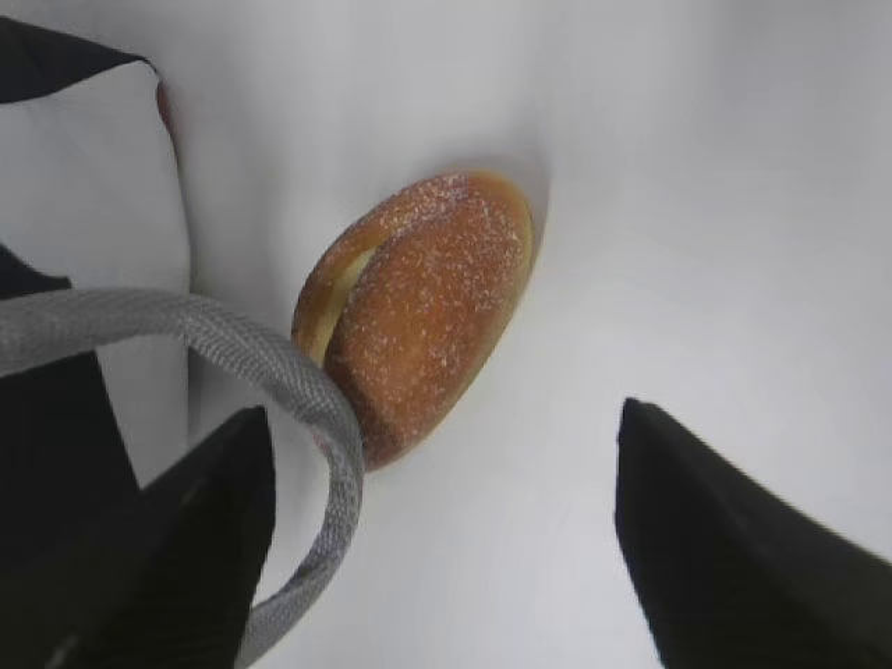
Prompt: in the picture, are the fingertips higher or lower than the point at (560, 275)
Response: lower

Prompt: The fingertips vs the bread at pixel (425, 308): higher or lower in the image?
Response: lower

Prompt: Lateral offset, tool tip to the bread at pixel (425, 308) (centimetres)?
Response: left: 0.4 centimeters

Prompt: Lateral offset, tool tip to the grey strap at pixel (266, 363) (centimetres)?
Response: left: 4.6 centimeters

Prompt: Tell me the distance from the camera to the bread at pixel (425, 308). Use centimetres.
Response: 20.8 centimeters

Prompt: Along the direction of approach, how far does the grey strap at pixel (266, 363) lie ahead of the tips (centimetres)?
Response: 6.2 centimeters

